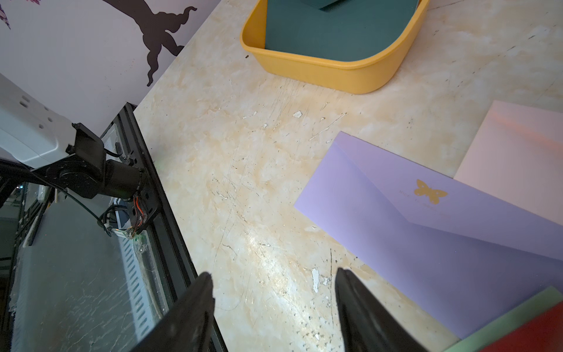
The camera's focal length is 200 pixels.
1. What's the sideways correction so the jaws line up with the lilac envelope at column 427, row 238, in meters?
0.142 meters right
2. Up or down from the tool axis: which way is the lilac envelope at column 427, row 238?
down
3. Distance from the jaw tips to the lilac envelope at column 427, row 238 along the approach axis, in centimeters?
7.7 centimeters
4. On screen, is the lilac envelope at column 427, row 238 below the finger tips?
no
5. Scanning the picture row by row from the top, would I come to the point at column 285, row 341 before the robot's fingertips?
no
